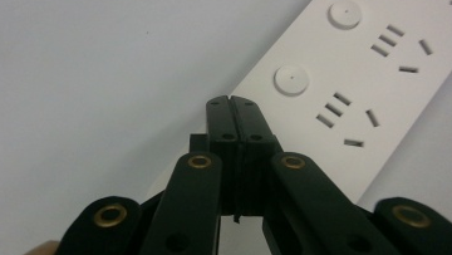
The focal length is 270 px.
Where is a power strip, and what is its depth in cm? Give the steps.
Pixel: (345, 79)
Opposite edges: (305, 9), (427, 102)
Size in the image = √((427 − 305)² + (102 − 9)²) = 153 px
Real size ≈ 6.9 cm
Depth = focal length × real size / size in the image = 270 × 6.9 / 153 = 12.2 cm
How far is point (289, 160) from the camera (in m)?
0.080
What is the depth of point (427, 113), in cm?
14.6
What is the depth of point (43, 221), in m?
0.148
